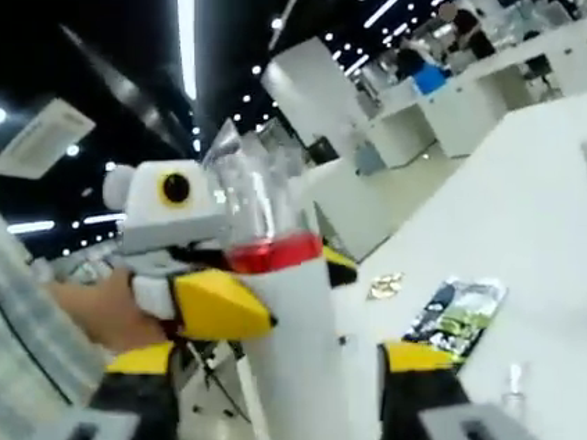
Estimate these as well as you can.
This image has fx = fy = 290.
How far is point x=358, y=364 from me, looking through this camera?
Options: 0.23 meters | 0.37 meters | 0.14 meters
0.37 meters
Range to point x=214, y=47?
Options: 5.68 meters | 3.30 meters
3.30 meters
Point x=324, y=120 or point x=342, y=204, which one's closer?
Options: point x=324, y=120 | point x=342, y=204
point x=342, y=204
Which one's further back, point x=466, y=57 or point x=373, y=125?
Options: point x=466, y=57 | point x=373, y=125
point x=373, y=125
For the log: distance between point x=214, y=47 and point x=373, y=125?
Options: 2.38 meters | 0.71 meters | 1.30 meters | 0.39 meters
2.38 meters
